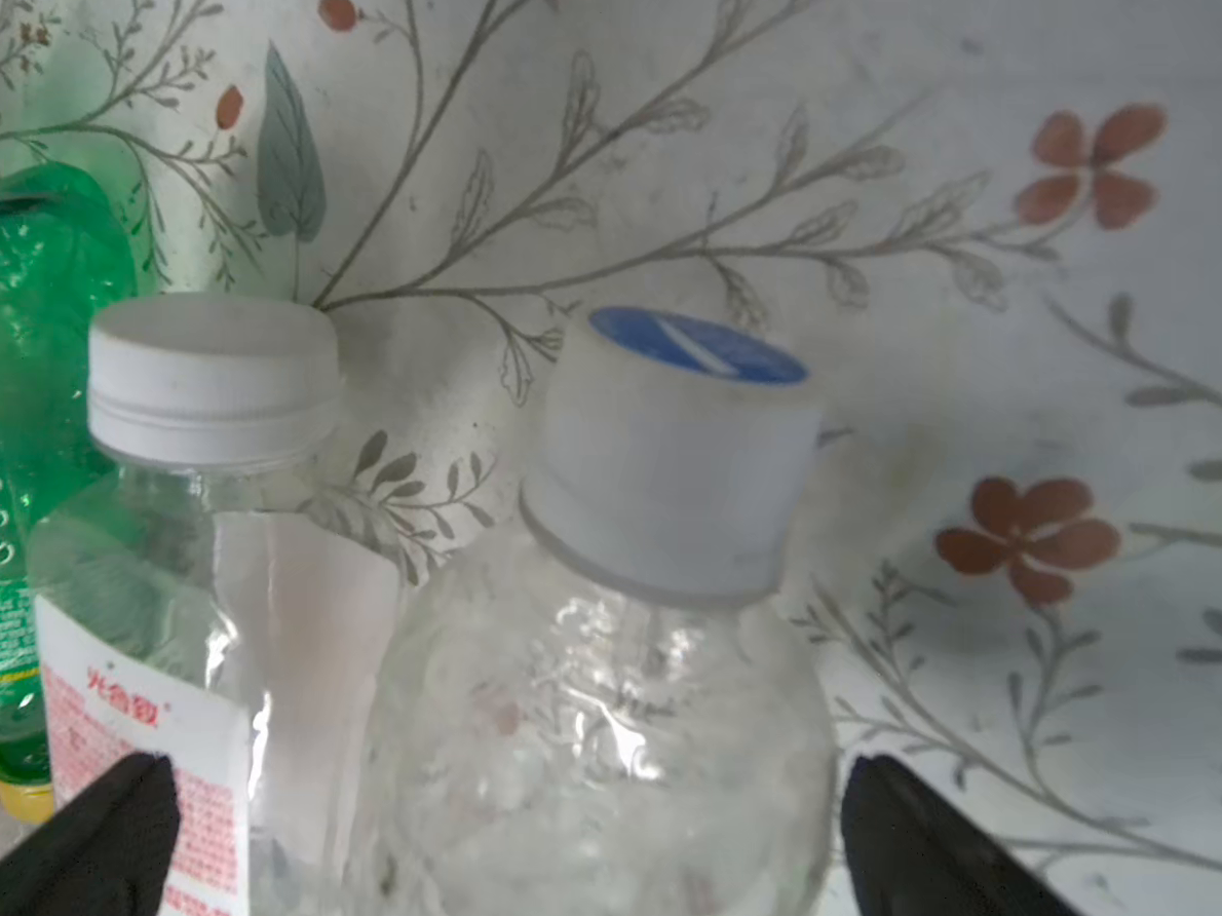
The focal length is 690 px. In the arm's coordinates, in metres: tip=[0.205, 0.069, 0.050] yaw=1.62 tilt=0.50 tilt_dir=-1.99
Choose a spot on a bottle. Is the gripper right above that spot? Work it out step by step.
Bottle: at (214, 600)
Where the gripper would land: (598, 632)
Gap right in the image ≈ -0.054 m
Gap up in the image ≈ 0.013 m
Image right, in the arm's axes = (cos(yaw), sin(yaw)) = (cos(1.62), sin(1.62)) = (-0.049, 0.999)
Image up, in the arm's axes = (-sin(yaw), cos(yaw)) = (-0.999, -0.049)
Move = gap right × image right + gap up × image up = -0.054 × (-0.049, 0.999) + 0.013 × (-0.999, -0.049) = (-0.010, -0.055) m
Target = tip + move = (0.205, 0.069) + (-0.010, -0.055) = (0.195, 0.014) m
Length of the move = √((-0.010)² + (-0.055)²) = 0.056 m
Lined up (within 0.02 m)? 0.056 ≥ 0.02, so no
